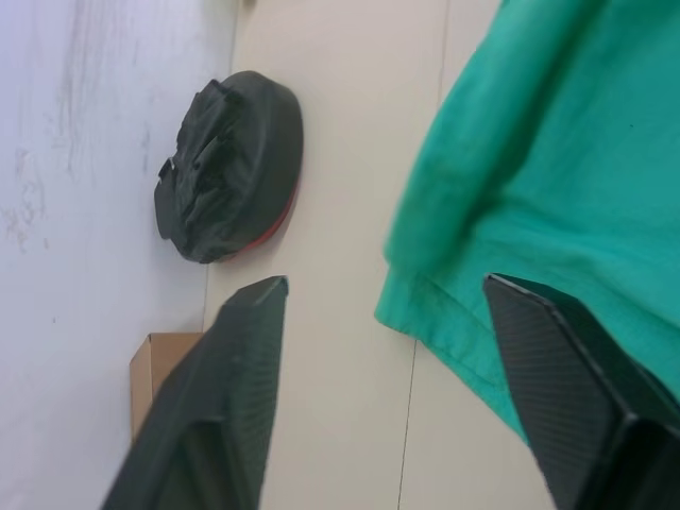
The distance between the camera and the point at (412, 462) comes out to 258 mm.
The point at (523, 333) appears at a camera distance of 82 mm.
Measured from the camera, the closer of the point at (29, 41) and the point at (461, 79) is the point at (461, 79).
